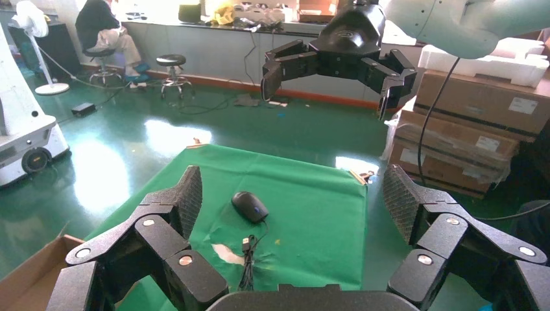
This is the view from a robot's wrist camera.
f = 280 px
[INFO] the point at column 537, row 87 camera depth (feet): 4.6
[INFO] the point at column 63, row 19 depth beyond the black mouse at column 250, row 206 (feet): 8.1
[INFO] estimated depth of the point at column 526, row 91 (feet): 4.4
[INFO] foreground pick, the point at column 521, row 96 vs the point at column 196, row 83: point at column 521, row 96
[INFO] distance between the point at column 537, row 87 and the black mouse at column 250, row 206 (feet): 5.3
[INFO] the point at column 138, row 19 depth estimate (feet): 9.9
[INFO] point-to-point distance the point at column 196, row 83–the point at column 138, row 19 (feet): 2.9
